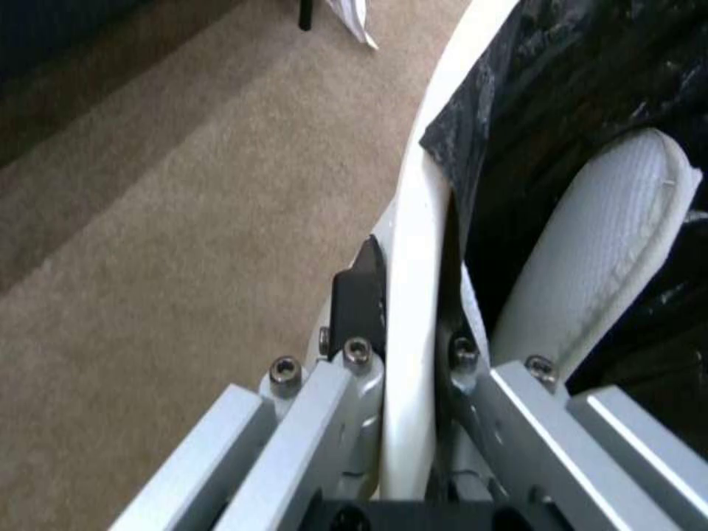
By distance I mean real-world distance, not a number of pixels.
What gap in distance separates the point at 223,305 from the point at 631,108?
42.9 centimetres

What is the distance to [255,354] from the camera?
17.66 inches

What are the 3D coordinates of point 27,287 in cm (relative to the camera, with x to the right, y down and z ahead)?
(-37.7, 1.9, 41.6)

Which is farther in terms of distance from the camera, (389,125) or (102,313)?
(389,125)

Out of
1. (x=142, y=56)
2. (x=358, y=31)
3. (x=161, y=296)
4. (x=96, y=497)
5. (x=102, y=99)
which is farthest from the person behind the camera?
(x=358, y=31)

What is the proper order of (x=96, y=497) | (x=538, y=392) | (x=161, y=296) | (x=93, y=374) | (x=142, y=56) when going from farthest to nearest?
1. (x=142, y=56)
2. (x=161, y=296)
3. (x=93, y=374)
4. (x=96, y=497)
5. (x=538, y=392)

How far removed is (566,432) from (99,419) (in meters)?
0.45

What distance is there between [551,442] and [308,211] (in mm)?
502

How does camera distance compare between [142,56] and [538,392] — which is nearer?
[538,392]

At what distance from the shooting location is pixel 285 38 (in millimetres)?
692

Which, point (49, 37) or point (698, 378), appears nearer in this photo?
point (698, 378)

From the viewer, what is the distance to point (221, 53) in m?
0.64

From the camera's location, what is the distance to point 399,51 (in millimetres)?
759

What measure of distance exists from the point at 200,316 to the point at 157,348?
2.13 inches

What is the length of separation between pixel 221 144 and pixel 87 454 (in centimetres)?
35.2

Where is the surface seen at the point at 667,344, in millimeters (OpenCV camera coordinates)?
(167, 31, 188)

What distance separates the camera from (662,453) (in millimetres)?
64

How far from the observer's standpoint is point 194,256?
479 millimetres

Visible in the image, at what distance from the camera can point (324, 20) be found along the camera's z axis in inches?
29.21

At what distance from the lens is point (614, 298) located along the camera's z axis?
151 millimetres

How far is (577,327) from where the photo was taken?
0.16m

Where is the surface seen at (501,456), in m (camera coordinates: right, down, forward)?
(0.032, 0.031, 0.077)

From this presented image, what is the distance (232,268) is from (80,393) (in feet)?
0.64
